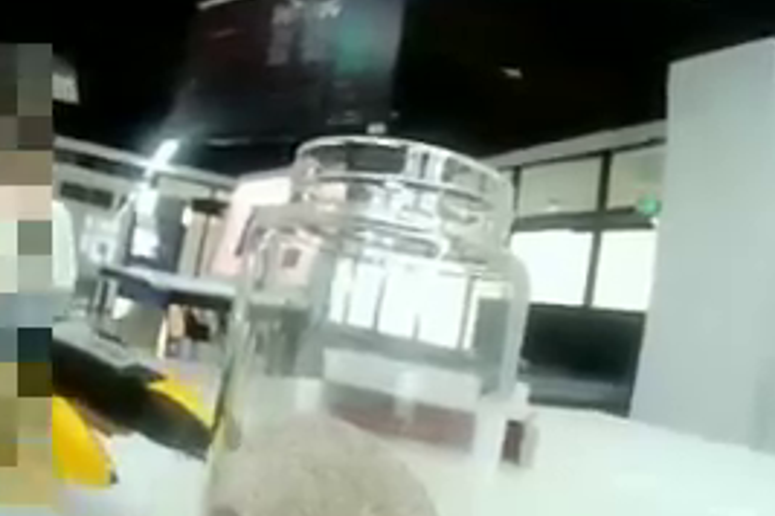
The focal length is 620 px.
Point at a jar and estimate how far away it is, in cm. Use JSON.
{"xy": [381, 291], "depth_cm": 12.2}
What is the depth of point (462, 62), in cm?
377.0
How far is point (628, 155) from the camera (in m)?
4.024
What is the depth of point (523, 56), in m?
3.519
